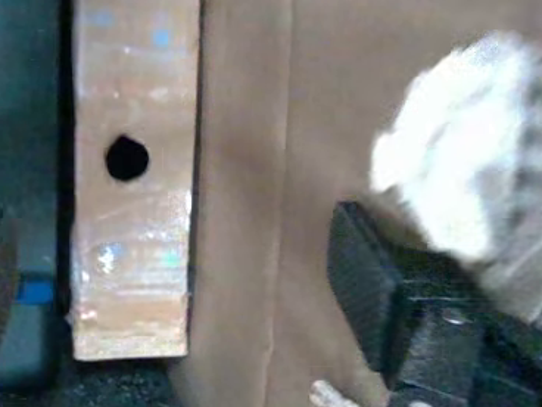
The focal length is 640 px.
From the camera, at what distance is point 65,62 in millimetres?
279

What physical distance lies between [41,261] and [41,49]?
98mm

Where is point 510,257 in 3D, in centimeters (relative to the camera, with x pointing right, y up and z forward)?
(4.6, -1.1, 13.8)

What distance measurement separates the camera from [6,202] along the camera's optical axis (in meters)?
0.279

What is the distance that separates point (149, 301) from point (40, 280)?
5.8cm

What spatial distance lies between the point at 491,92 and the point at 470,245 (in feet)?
0.103

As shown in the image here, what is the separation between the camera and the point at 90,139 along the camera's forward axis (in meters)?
0.249

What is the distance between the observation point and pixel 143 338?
0.277m

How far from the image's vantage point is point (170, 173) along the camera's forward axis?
264 mm

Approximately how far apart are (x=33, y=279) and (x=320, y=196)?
164mm

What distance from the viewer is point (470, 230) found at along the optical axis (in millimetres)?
144

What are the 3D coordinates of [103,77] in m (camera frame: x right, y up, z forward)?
(-0.066, 0.050, 0.246)

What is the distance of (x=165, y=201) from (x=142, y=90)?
0.047 m

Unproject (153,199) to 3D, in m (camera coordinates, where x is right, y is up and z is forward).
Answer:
(-0.049, 0.002, 0.264)

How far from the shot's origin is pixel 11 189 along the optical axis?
279 mm

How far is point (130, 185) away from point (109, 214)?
0.049ft

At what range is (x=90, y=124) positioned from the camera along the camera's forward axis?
248 millimetres

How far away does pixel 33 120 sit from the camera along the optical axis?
278 mm
